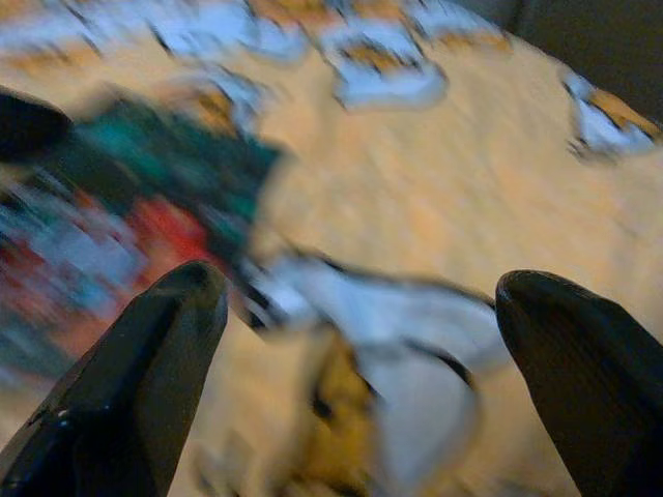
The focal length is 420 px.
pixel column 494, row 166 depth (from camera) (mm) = 326
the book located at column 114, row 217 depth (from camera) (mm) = 225
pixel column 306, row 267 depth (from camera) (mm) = 224
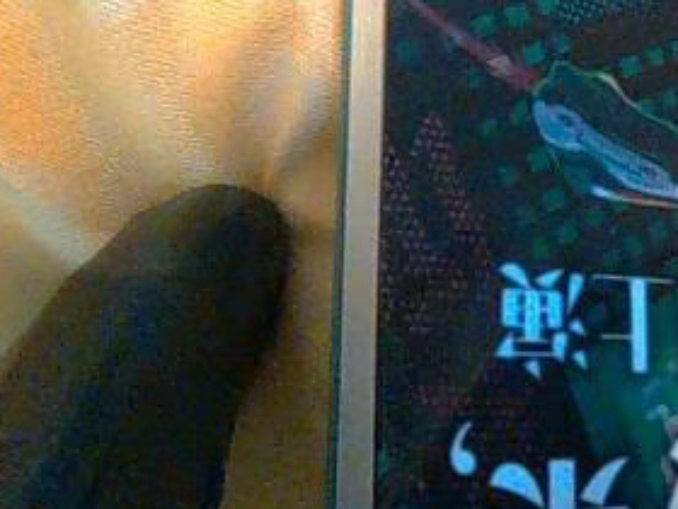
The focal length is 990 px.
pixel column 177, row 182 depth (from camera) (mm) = 97
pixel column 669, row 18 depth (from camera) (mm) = 104
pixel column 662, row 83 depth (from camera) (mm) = 103
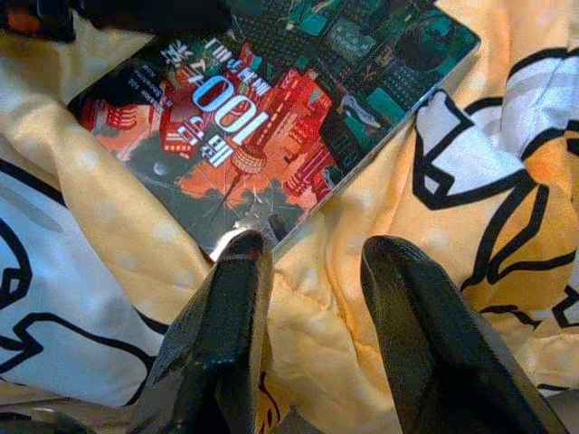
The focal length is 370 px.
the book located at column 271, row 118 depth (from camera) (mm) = 200
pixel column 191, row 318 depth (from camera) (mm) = 69
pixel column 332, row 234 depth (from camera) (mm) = 199
